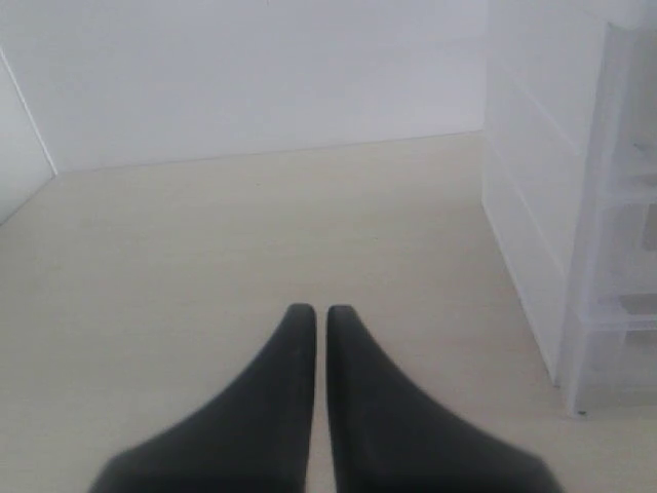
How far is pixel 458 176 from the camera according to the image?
0.459 metres

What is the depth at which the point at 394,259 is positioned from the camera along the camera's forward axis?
361mm

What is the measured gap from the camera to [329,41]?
494 millimetres

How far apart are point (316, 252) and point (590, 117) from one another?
0.229 m

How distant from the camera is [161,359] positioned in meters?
0.300

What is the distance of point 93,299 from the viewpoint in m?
0.358

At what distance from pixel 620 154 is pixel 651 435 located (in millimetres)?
135

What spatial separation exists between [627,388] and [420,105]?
1.160 ft

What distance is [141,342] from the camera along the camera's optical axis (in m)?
0.314

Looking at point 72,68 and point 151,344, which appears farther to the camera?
point 72,68

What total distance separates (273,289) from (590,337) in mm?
196

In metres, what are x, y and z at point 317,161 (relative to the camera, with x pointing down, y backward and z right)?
(-0.064, -0.521, -0.009)

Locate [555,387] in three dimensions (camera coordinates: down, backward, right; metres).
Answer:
(0.082, -0.254, 0.114)

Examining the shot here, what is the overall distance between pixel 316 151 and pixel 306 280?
0.752 feet

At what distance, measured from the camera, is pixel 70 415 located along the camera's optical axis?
272mm

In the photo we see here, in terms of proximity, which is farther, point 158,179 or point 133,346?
point 158,179

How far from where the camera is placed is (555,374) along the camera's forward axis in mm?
252

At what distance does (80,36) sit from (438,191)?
0.371 m

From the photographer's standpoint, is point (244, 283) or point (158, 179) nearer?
point (244, 283)

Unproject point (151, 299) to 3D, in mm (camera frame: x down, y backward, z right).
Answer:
(52, -351, -121)

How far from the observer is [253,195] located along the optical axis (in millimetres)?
470
